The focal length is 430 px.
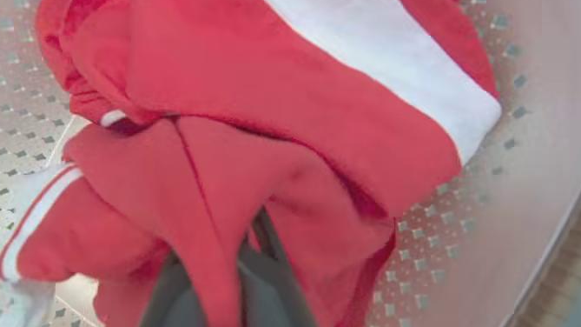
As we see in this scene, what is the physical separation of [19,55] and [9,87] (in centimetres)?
2.0

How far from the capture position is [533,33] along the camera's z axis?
0.526 feet

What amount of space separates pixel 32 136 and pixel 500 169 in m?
0.25

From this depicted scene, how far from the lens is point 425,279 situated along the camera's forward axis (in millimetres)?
177

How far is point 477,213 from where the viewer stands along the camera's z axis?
0.559 feet

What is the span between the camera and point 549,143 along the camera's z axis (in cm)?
15.4

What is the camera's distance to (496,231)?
0.524 ft

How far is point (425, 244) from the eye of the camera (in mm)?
184

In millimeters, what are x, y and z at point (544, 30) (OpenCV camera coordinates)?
(87, -46, 157)

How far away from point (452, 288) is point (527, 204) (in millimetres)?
40

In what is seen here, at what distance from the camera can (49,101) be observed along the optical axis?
246 mm

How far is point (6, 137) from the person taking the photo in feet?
0.75

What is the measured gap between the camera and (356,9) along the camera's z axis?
5.43 inches

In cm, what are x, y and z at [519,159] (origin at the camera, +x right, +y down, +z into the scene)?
(8.2, -0.1, 16.4)

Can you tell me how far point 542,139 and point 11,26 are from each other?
0.23m

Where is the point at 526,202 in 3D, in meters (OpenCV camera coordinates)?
(0.080, 0.013, 0.154)
